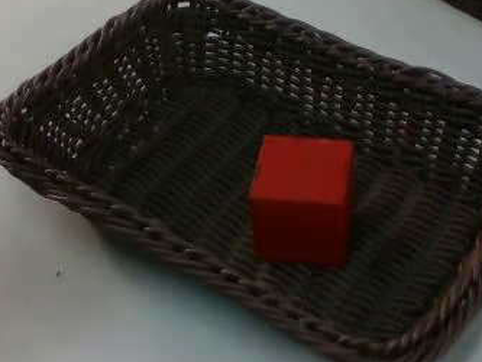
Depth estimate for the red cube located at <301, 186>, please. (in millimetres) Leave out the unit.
457

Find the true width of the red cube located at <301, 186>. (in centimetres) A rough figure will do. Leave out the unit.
5

